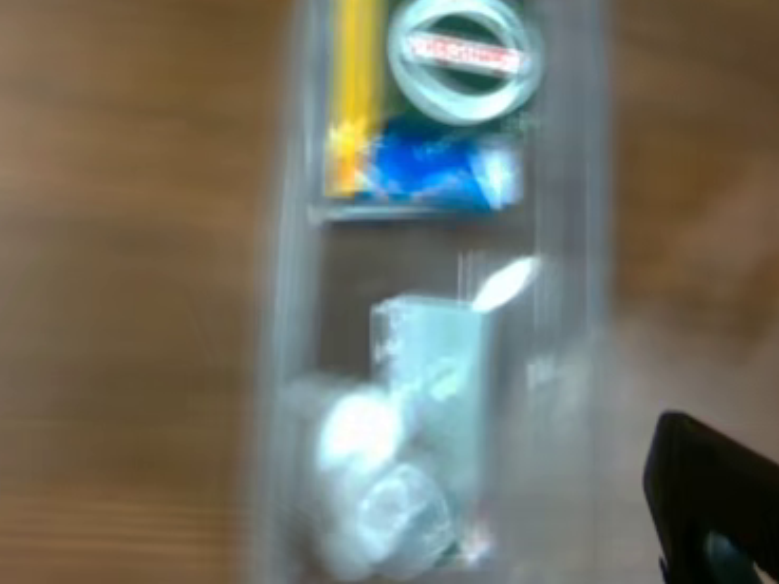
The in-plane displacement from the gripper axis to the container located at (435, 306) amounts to 6 cm to the right and 13 cm down.
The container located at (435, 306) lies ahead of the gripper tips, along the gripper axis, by 23 cm.
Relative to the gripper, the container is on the right.
